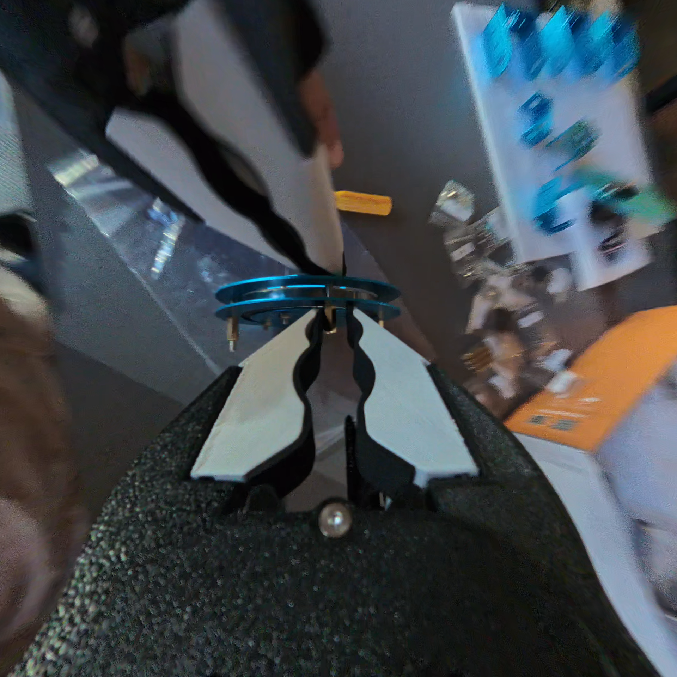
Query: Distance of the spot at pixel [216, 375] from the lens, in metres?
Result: 0.227 metres.
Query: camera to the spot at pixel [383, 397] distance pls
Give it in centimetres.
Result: 8.3 centimetres.
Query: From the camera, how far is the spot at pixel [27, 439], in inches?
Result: 9.8 inches.
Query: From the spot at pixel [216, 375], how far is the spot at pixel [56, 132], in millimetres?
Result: 214 millimetres.
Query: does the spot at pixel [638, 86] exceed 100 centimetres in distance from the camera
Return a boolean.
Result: True
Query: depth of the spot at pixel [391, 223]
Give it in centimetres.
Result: 28.9 centimetres.
